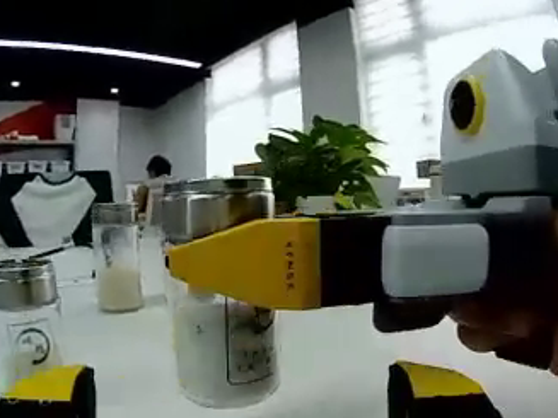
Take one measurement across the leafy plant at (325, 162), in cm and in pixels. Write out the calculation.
Physical size: about 35.1 cm
Edge pixels: (263, 164), (381, 161)
Size in pixels = sqrt((381 - 263)^2 + (164 - 161)^2) = 118 px
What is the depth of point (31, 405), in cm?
7.7
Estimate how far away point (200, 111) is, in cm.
456.6
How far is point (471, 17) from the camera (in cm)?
181.7
